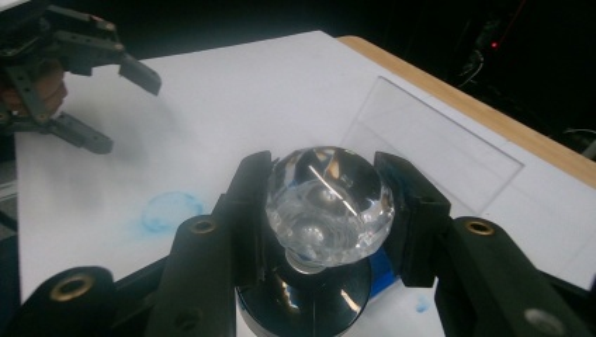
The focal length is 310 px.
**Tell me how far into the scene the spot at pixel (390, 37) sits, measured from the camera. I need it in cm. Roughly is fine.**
The distance from the camera to the spot at pixel (390, 37) is 140 centimeters.

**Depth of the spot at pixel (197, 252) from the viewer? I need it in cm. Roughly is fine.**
The distance between the camera and the spot at pixel (197, 252) comes out to 6 centimeters.

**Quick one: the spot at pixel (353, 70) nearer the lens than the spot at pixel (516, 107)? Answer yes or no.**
Yes

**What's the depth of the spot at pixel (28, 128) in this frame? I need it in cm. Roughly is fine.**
The spot at pixel (28, 128) sits 22 centimeters from the camera.

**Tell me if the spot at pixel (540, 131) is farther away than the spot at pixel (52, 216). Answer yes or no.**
Yes

